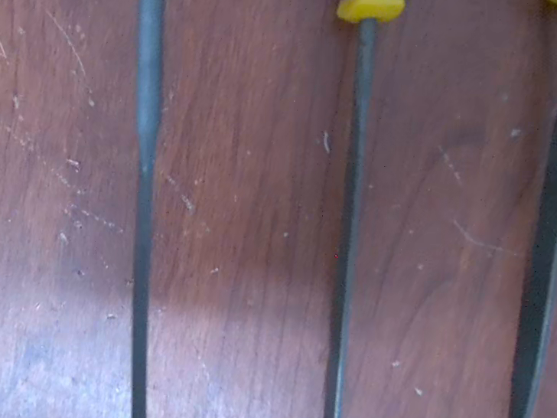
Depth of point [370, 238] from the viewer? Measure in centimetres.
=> approximately 15.6 cm
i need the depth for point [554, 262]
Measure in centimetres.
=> approximately 16.3 cm
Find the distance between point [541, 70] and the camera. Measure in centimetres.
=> approximately 15.7 cm
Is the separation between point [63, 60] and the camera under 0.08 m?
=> no
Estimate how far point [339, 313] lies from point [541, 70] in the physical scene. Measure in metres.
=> approximately 0.080 m
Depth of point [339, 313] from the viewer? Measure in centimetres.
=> approximately 15.5 cm
